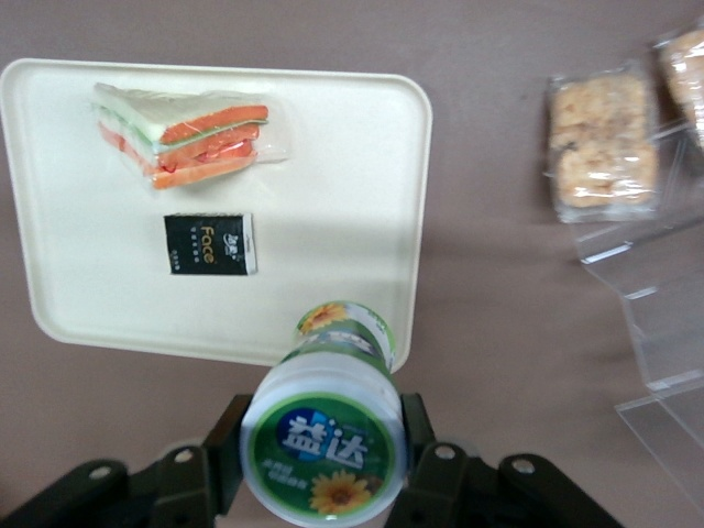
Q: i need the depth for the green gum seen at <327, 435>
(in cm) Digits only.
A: 12.8
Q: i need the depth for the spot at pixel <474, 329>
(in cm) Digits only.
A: 39.2
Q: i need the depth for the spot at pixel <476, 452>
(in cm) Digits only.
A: 40.5
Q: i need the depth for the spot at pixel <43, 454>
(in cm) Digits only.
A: 48.6
